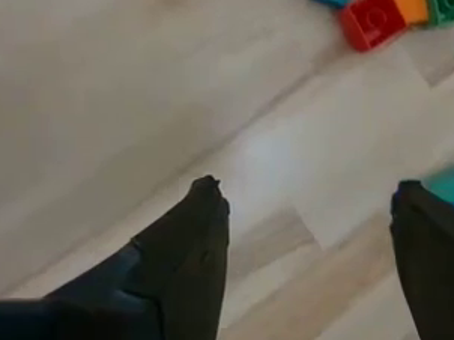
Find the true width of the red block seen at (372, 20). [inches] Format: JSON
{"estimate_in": 1.5}
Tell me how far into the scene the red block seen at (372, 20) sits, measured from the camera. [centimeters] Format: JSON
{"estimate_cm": 32.1}
